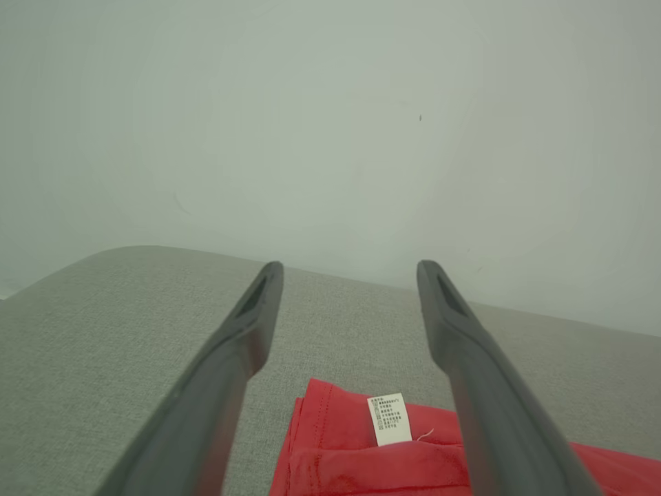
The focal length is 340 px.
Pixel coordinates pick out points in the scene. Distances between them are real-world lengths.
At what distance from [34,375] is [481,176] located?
626 millimetres

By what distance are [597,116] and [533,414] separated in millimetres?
661

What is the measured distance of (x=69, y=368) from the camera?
262 millimetres

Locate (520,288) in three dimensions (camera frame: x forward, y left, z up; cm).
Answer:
(63.0, -37.5, -7.9)

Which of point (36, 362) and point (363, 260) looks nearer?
point (36, 362)

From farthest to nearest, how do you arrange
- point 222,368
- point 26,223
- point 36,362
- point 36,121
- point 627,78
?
point 26,223 → point 36,121 → point 627,78 → point 36,362 → point 222,368

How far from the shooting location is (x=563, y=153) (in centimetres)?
54.3

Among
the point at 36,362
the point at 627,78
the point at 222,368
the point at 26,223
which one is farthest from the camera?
the point at 26,223

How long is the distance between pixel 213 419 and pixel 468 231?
2.003 ft

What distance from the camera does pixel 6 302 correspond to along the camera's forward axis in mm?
347

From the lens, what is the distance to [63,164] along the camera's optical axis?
0.625 metres

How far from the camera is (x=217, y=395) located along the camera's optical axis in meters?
0.066

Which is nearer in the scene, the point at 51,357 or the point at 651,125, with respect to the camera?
the point at 51,357

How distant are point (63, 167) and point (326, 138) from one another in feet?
1.626

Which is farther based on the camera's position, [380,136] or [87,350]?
[380,136]

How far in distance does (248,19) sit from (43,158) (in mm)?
458

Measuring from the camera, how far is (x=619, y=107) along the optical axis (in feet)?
1.675

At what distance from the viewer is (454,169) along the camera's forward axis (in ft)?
1.863

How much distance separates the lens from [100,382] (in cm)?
25.2

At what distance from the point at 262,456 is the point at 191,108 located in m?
0.551

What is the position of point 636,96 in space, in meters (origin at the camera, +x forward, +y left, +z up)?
(0.503, -0.497, 0.249)

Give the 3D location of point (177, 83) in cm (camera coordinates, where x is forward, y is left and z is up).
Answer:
(56.3, 25.3, 27.2)

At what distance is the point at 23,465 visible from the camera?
0.625ft
